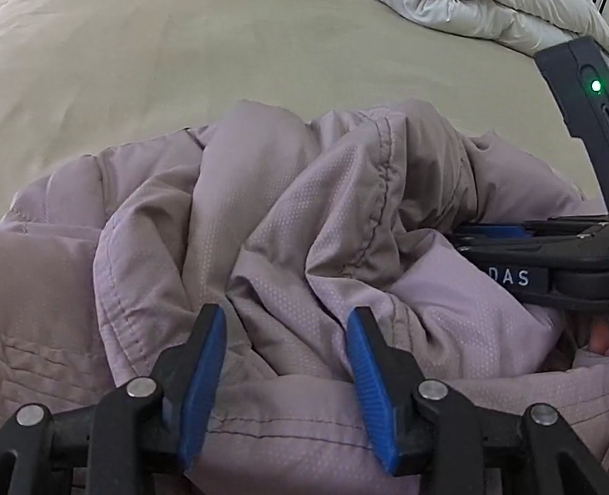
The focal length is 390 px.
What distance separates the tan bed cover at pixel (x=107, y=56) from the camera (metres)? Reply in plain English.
From where the picture was taken, the tan bed cover at pixel (x=107, y=56) is about 0.349 m away.

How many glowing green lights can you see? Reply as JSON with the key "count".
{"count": 1}

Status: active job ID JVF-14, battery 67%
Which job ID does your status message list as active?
JVF-14

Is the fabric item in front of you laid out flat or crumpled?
Crumpled and bunched up

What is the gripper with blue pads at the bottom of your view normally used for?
It is used for grasping and holding objects.

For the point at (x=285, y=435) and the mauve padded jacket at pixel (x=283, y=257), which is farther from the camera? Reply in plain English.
When the point at (x=285, y=435) and the mauve padded jacket at pixel (x=283, y=257) are compared by camera distance, the farther is the mauve padded jacket at pixel (x=283, y=257).

